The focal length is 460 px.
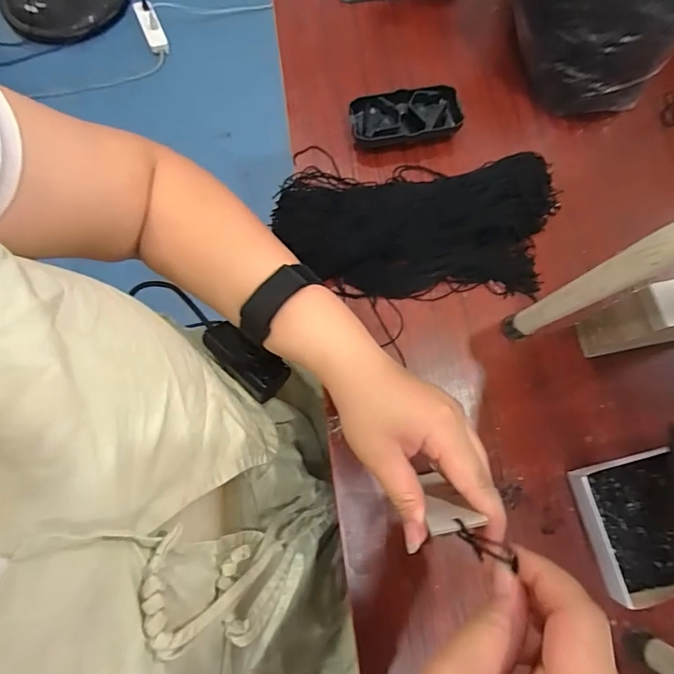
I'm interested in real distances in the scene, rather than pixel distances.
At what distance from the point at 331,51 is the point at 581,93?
278 millimetres

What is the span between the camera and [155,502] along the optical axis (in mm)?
214

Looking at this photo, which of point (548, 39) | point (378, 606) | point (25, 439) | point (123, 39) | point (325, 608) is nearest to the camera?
point (25, 439)

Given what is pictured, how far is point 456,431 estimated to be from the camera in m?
0.265

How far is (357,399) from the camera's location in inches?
11.13

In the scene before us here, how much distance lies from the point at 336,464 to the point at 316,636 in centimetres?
19.2

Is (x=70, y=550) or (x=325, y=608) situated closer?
(x=70, y=550)

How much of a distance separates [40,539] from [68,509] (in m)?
0.012

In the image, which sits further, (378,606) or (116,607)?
(378,606)

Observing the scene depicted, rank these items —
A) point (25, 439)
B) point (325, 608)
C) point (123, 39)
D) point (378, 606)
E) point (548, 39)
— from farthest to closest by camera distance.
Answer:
point (123, 39), point (325, 608), point (548, 39), point (378, 606), point (25, 439)

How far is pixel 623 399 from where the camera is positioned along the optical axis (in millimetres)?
392

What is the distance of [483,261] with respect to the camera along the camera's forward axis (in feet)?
1.364

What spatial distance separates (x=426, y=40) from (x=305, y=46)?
0.139m

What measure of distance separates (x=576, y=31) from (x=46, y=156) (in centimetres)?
43.6

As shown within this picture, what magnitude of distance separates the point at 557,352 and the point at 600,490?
0.119 m

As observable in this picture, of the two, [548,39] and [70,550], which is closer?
[70,550]

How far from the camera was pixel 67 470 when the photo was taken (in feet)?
0.615

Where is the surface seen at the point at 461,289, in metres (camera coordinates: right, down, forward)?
(0.118, -0.046, 0.419)

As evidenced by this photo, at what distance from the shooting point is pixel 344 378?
0.287 metres

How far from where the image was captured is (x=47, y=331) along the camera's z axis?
199 millimetres

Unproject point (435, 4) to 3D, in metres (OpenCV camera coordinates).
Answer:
(0.116, -0.385, 0.503)

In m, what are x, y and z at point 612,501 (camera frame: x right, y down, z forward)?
(0.226, 0.133, 0.368)

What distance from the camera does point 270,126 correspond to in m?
1.442
